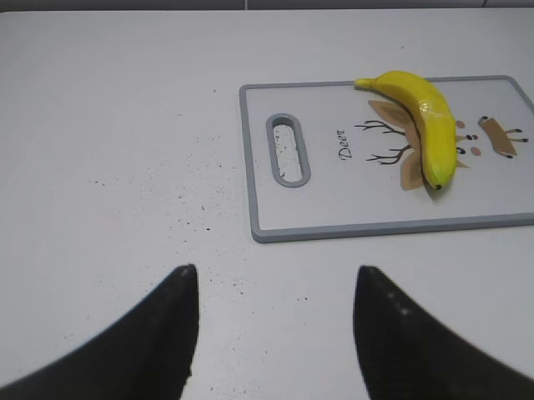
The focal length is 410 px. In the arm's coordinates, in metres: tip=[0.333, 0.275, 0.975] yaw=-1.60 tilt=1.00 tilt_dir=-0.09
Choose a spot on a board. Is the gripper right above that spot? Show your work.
Board: pixel (334, 209)
Going straight down, the gripper lands: below the picture
Gap right in the picture ≈ 0.083 m
Gap up in the picture ≈ 0.179 m
Picture right, in the arm's axes = (cos(yaw), sin(yaw)) = (cos(-1.60), sin(-1.60)) = (-0.029, -1.000)
Picture up, in the arm's axes = (-sin(yaw), cos(yaw)) = (1.000, -0.029)
Move = gap right × picture right + gap up × picture up = 0.083 × (-0.029, -1.000) + 0.179 × (1.000, -0.029) = (0.177, -0.088) m
New position = tip + move = (0.333, 0.275) + (0.177, -0.088) = (0.510, 0.187) m
Distance to move = √(0.177² + (-0.088)²) = 0.198 m
Lined up (within 0.02 m)? 0.198 ≥ 0.02, so no
